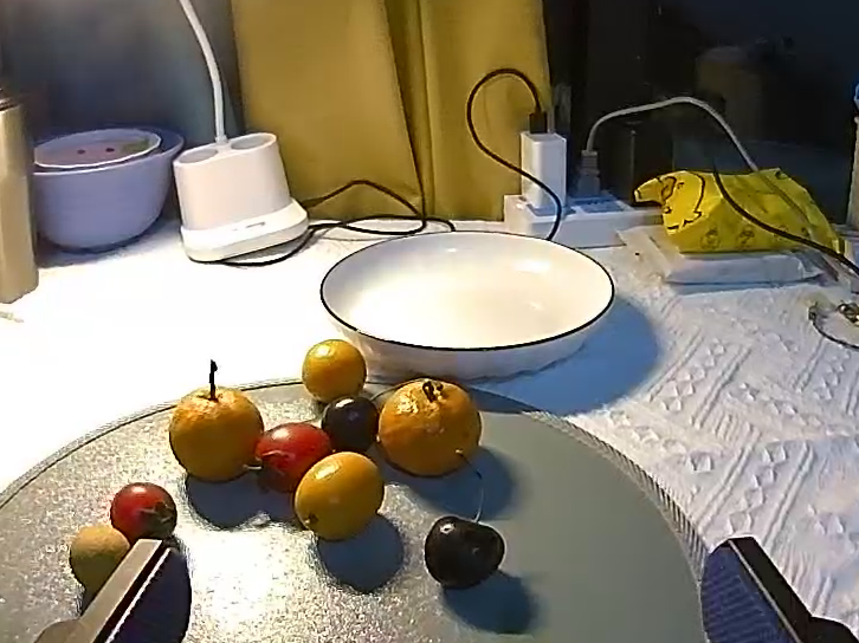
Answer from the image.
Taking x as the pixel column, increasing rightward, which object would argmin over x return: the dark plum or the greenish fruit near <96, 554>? the greenish fruit
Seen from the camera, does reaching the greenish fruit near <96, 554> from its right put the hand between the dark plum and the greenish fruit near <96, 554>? yes
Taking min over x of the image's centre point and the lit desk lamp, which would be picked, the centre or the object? the object
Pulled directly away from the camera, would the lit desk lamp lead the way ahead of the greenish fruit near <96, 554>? yes
